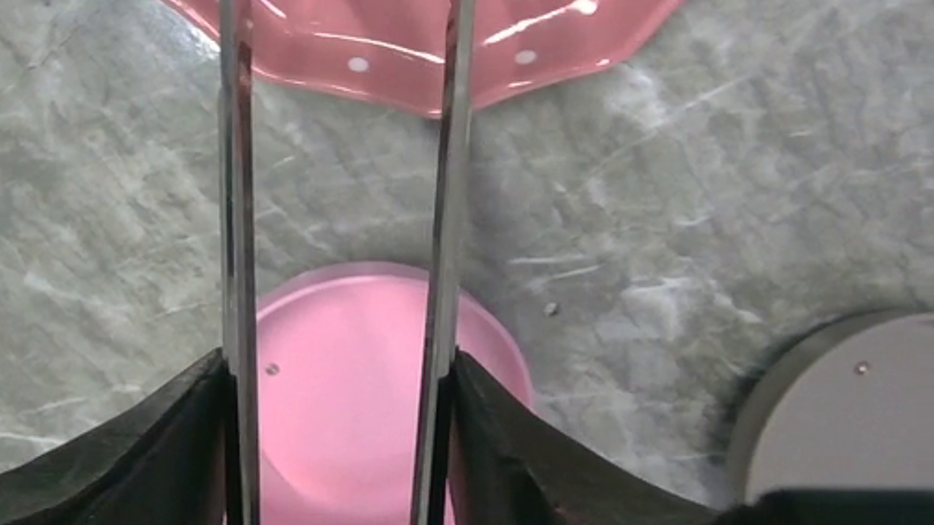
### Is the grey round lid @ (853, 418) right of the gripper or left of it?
right

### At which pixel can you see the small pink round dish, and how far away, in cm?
(337, 392), 26 centimetres

